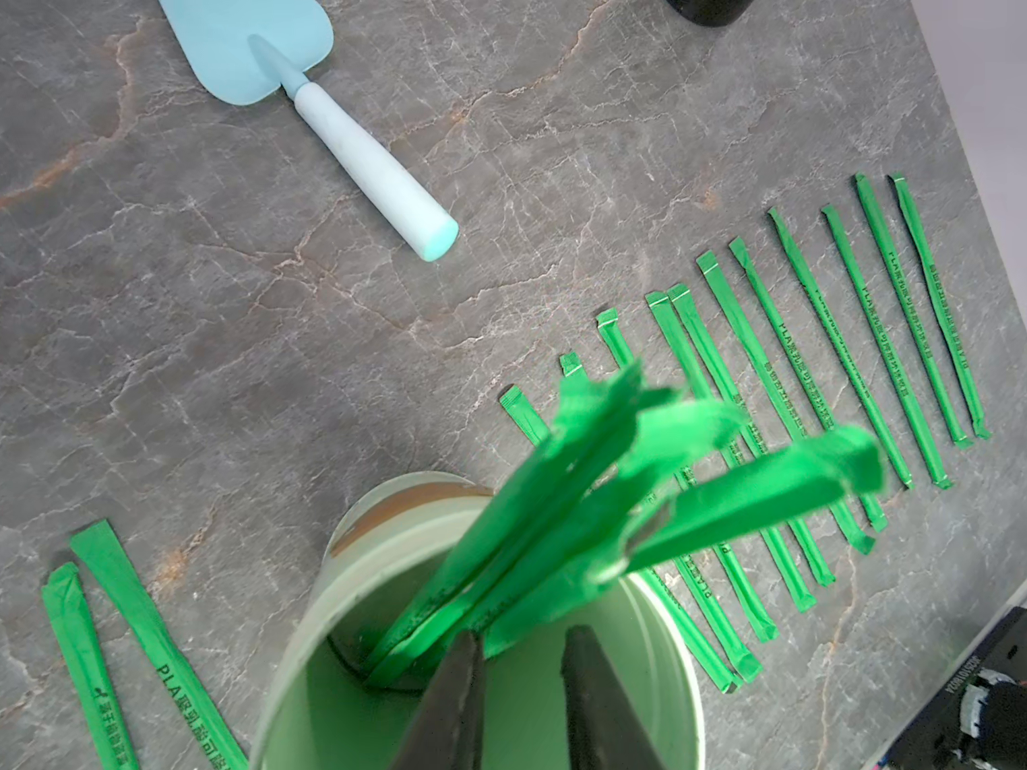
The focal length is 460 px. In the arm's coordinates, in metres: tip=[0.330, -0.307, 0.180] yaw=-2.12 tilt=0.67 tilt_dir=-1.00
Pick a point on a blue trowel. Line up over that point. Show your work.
Blue trowel: at (354, 153)
Spot straight below the gripper: (420, 533)
Error right in the picture ~ -0.040 m
Error up in the picture ~ 0.182 m
Picture right, in the arm's axes = (cos(yaw), sin(yaw)) = (cos(-2.12), sin(-2.12)) = (-0.522, -0.853)
Picture up, in the arm's axes = (-sin(yaw), cos(yaw)) = (0.853, -0.522)
Move = error right * picture right + error up * picture up = -0.040 * (-0.522, -0.853) + 0.182 * (0.853, -0.522) = (0.176, -0.061) m
Target = tip + move = (0.330, -0.307) + (0.176, -0.061) = (0.506, -0.368) m
Length of the move = sqrt(0.176**2 + (-0.061)**2) = 0.186 m
Lined up already (within 0.02 m)? 0.186 >= 0.02, so no
